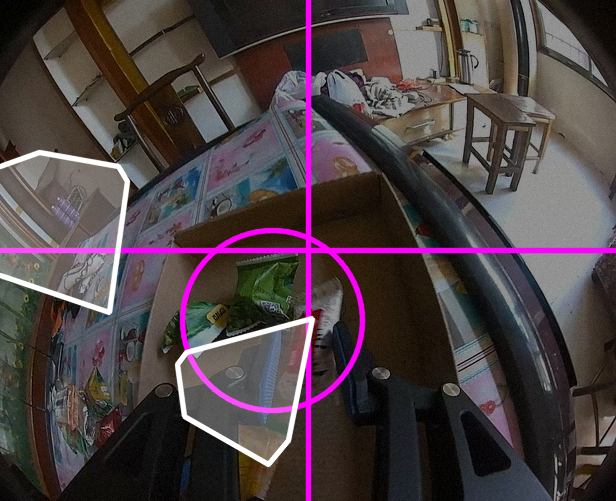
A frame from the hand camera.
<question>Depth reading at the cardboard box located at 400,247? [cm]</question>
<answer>15.3</answer>
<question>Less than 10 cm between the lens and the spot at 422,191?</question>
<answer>no</answer>
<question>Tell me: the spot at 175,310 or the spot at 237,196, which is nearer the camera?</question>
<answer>spot at 175,310</answer>
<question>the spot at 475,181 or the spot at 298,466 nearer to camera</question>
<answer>spot at 298,466</answer>
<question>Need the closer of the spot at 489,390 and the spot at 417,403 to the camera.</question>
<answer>spot at 417,403</answer>
